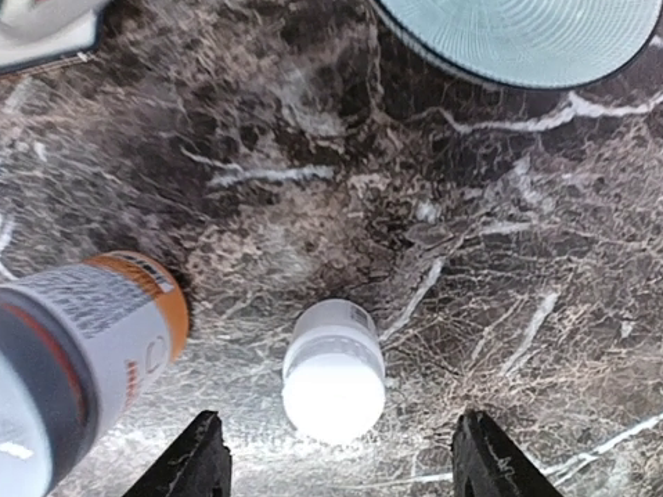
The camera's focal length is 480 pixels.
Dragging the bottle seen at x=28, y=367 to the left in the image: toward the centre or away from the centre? away from the centre
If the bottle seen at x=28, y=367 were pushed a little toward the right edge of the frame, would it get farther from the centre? no
